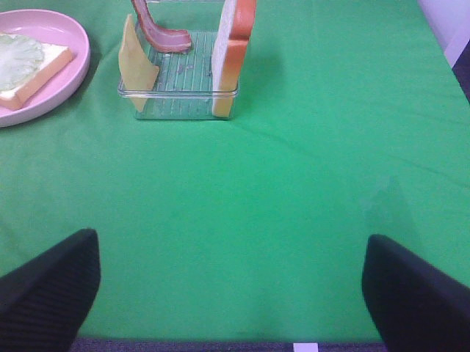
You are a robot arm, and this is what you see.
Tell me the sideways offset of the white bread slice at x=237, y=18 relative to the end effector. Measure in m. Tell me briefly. Close to 0.008 m to the right.
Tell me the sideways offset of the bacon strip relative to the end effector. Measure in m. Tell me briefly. Close to 0.084 m to the left.
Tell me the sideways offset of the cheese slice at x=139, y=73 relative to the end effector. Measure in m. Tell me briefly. Close to 0.105 m to the left.
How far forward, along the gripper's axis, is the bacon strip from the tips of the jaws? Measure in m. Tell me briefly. Close to 0.433 m.
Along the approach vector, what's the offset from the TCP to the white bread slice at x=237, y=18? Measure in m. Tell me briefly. Still 0.266 m.
